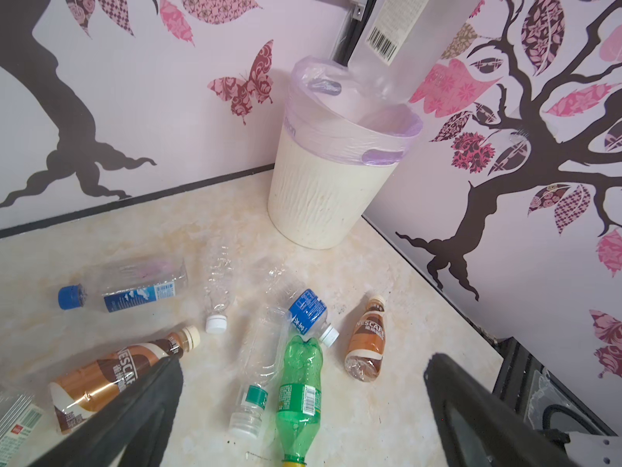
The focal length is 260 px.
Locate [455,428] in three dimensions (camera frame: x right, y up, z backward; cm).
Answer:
(4.6, -5.8, -8.7)

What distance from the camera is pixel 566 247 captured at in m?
0.536

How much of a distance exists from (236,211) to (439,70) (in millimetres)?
547

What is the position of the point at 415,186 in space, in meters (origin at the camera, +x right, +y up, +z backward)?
(0.277, 0.120, -0.705)

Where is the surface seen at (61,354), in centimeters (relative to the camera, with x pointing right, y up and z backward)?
(-33.6, -15.2, -34.1)

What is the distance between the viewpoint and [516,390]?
565 mm

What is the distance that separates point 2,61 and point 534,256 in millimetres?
954

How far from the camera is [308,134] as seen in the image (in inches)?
17.24

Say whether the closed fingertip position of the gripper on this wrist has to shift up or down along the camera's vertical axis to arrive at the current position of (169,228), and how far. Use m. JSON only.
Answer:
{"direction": "up", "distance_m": 0.058}

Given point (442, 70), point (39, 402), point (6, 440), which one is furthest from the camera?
point (442, 70)

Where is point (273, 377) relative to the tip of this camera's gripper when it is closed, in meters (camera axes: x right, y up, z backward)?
(-0.056, -0.165, -0.320)

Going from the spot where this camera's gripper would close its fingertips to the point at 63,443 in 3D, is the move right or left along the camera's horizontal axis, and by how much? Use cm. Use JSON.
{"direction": "left", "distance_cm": 5.3}

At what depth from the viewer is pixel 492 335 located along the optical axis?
69.1 cm

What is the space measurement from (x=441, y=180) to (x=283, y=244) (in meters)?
0.416

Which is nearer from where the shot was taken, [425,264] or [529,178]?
[529,178]

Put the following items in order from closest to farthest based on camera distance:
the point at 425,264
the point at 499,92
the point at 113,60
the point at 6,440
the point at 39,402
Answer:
the point at 6,440 < the point at 39,402 < the point at 113,60 < the point at 499,92 < the point at 425,264

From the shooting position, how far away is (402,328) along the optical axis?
22.44 inches

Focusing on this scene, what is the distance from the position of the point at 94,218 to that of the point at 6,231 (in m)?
0.119

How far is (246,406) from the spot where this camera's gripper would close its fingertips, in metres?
0.308

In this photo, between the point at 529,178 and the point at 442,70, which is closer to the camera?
the point at 529,178

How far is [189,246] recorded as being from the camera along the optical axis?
1.666 ft

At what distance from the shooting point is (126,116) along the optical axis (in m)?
0.458

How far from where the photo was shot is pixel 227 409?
0.375 metres

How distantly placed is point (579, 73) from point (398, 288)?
1.593 ft

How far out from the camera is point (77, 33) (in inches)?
13.67

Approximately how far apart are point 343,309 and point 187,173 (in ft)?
1.557

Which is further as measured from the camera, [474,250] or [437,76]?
[474,250]
